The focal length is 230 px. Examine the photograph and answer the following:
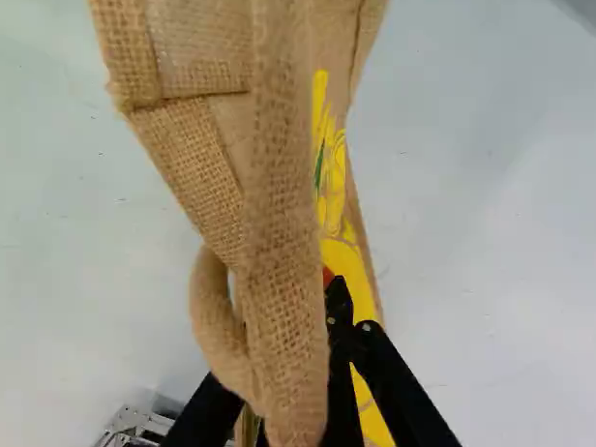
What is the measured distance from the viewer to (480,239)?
45.6 cm

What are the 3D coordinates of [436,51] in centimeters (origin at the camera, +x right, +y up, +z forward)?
(25.5, 31.5, 41.6)

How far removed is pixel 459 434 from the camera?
0.521m

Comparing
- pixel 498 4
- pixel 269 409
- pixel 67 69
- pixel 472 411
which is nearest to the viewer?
pixel 269 409

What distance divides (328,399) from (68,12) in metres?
0.742

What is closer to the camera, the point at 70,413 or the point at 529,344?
the point at 529,344

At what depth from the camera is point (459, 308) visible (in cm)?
47.9

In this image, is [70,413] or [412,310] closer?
[412,310]

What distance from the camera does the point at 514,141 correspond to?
16.84 inches

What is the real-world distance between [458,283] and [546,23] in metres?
0.525

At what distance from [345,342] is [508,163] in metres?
0.533

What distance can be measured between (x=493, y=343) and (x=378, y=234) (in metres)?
0.371

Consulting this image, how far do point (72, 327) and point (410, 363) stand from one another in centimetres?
77.6

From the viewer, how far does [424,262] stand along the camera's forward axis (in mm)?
470

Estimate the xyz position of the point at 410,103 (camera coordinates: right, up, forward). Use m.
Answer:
(0.212, 0.226, 0.430)

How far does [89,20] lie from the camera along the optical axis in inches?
17.36

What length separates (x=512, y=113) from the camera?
1.383 feet

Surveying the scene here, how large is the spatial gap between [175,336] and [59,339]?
282mm

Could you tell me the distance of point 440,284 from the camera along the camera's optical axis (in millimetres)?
474

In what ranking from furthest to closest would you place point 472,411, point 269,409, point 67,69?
point 472,411 > point 67,69 > point 269,409

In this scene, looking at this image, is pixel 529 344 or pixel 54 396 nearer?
pixel 529 344

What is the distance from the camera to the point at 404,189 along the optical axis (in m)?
0.452

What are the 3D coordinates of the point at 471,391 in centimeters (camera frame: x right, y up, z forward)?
(40.8, -39.5, 50.4)
